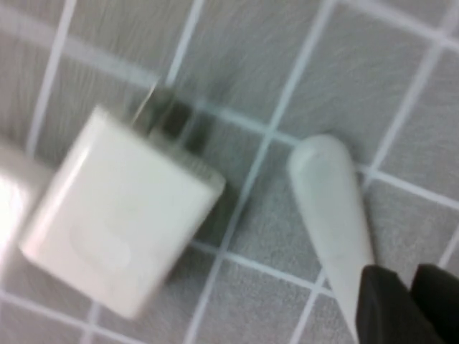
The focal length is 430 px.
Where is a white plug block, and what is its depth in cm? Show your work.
Pixel: (125, 204)
Opposite edges: (76, 288), (165, 139)
Size in the image = sqrt((165 - 76)^2 + (288 - 139)^2) = 174 px
Actual size: about 5.7 cm
Distance = focal length * actual size / size in the image = 430 * 5.7 / 174 = 14.1 cm
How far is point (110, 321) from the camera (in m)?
0.178
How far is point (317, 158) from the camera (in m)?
0.157
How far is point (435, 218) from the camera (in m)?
0.162
